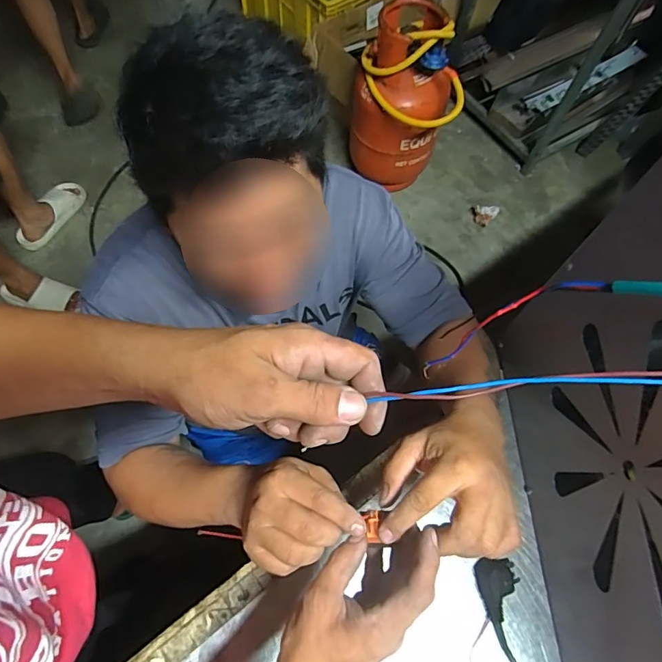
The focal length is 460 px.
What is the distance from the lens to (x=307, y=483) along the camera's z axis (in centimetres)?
39.0

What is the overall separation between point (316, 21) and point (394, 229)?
153.6cm

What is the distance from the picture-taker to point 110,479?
569 millimetres

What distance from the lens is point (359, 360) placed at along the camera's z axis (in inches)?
10.60

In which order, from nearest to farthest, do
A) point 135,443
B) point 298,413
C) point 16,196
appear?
point 298,413
point 135,443
point 16,196

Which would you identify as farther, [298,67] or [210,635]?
[210,635]

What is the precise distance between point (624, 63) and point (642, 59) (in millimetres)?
73

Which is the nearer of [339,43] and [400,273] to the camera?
[400,273]

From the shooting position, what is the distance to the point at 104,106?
1.89 m

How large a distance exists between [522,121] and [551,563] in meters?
1.82

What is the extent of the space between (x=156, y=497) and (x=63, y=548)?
3.92 inches

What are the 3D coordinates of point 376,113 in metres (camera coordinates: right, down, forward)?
(0.144, -0.696, 1.468)

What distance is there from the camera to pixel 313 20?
1.75m

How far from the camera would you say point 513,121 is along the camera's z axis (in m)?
1.87

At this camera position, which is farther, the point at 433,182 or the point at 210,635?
the point at 433,182

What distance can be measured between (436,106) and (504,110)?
588 mm

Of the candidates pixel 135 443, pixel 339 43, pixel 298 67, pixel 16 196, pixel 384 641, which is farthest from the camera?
pixel 339 43

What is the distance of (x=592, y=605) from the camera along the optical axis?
47.9 cm

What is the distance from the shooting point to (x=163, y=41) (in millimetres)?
362

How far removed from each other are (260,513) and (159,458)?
21.7 cm

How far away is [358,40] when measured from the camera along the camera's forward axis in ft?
6.00

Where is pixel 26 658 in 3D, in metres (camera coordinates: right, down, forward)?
(-0.251, 0.269, 0.379)

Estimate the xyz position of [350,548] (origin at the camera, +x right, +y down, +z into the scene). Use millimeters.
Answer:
(15, 175, 374)
